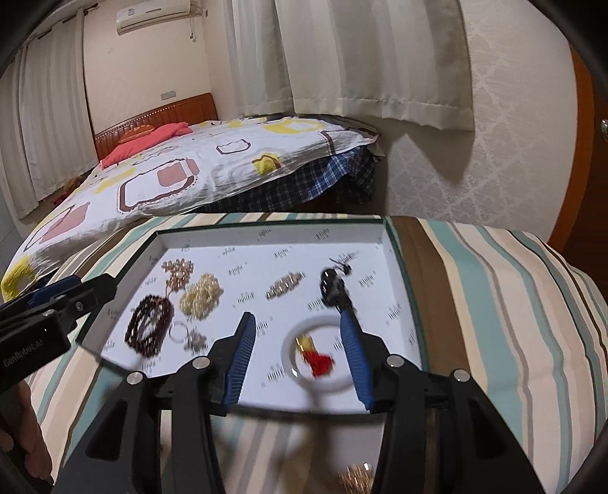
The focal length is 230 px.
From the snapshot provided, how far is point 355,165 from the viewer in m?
0.748

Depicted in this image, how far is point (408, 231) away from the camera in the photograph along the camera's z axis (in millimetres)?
310

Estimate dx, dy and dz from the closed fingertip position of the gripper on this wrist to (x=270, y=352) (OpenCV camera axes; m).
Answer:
(-0.023, 0.040, 0.055)

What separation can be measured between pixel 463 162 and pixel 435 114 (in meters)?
0.182

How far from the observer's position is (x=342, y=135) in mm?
724

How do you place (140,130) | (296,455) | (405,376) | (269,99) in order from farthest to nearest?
(140,130), (269,99), (296,455), (405,376)

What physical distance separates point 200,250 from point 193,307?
11.5 cm

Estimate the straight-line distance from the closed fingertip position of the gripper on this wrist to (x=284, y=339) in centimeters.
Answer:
7.1

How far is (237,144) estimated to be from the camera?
702 millimetres

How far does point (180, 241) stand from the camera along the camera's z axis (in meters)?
0.312

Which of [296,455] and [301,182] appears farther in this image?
[301,182]

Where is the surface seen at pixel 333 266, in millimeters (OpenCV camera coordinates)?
(40, 6, 254)

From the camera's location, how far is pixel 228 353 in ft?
0.276

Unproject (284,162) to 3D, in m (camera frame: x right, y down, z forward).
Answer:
(-0.039, -0.292, 0.647)

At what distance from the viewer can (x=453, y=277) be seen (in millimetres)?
216

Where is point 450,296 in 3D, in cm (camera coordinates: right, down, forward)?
(15.7, 3.6, 20.0)

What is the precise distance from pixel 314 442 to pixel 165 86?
2842 mm

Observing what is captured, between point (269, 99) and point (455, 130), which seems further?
point (269, 99)

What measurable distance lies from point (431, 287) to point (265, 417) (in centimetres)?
20.0

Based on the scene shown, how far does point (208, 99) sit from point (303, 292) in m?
2.669

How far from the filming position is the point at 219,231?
0.295 metres

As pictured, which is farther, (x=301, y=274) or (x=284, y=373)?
(x=301, y=274)

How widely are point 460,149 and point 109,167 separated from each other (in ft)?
7.200

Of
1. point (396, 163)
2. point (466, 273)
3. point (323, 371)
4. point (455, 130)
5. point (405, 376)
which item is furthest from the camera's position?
point (396, 163)

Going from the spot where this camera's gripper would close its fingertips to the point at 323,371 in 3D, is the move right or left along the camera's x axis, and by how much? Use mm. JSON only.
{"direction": "right", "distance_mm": 19}

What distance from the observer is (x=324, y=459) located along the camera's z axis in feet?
0.369

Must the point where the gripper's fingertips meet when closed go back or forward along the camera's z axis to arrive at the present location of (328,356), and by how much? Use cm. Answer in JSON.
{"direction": "forward", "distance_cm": 3.8}
